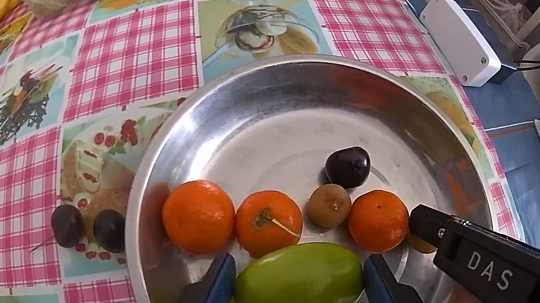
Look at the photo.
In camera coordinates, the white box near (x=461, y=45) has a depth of 24.1 centimetres.
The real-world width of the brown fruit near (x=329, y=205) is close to 2.4 centimetres.
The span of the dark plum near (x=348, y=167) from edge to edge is 3.0 centimetres.
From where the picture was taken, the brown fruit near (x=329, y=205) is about 15.9 centimetres away.
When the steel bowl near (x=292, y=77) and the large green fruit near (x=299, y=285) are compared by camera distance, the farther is the steel bowl.
